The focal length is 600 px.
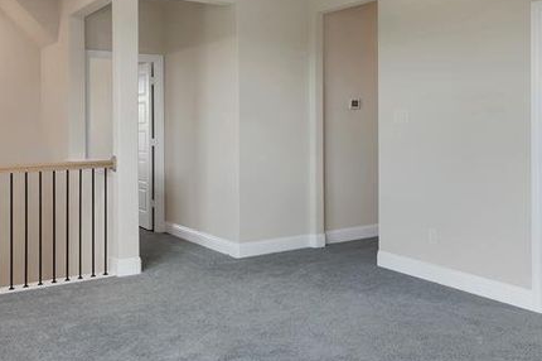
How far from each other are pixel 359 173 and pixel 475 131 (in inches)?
92.3

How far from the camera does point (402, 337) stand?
3.64 meters

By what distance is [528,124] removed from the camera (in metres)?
3.88

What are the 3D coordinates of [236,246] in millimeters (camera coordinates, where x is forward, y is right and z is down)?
(5952, -303, 617)

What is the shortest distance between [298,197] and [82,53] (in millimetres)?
2874

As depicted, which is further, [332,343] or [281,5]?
[281,5]

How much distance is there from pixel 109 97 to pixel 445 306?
16.8 feet

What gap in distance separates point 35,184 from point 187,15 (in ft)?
9.13

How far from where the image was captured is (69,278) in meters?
5.55

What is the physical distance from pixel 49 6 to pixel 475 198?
5270mm

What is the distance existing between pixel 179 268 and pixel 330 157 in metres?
1.91

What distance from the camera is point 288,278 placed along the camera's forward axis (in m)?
5.12

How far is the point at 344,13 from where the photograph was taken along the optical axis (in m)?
6.37

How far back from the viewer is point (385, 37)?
17.0 ft

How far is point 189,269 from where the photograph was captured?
555 centimetres

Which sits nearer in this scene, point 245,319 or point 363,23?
point 245,319

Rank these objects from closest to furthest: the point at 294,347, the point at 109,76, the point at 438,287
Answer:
the point at 294,347
the point at 438,287
the point at 109,76

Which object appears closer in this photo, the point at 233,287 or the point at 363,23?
the point at 233,287

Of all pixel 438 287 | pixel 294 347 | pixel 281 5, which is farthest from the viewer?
pixel 281 5

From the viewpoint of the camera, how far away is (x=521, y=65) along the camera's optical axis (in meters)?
3.90

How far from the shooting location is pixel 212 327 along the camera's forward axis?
402 centimetres

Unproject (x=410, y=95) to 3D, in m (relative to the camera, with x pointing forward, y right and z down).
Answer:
(4.94, 1.19, -0.72)

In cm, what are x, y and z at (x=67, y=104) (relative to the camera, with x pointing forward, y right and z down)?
(689, -217, -85)
